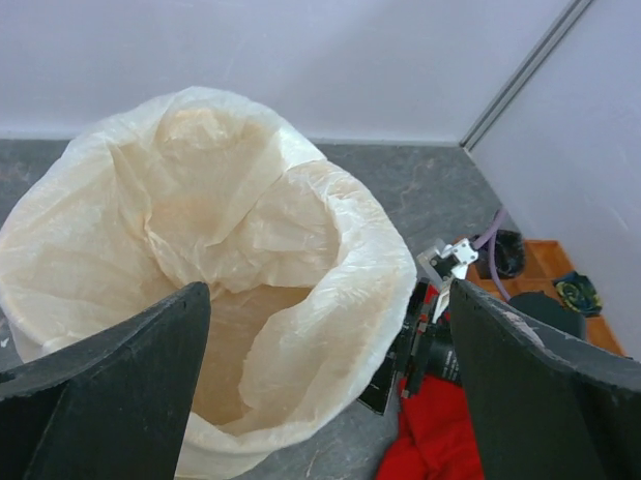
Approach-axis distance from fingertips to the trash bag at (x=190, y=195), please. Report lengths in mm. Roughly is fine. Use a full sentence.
The approach depth from the fingertips to the trash bag is about 219 mm.
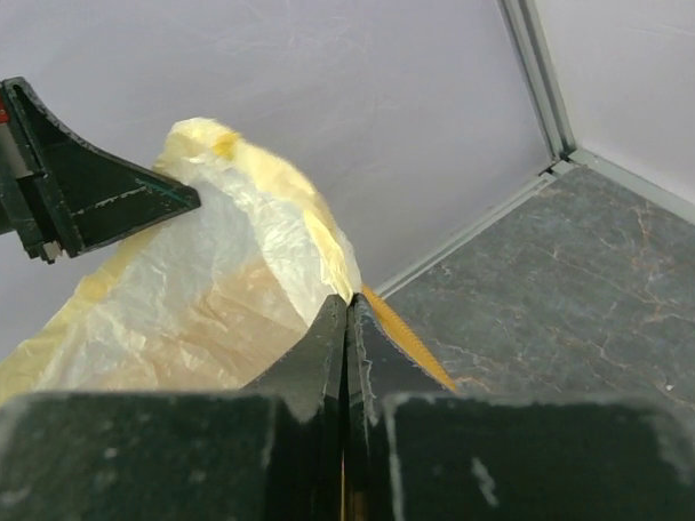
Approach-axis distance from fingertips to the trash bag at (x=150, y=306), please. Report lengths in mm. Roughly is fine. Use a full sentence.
The approach depth from the fingertips to the trash bag is about 75 mm.
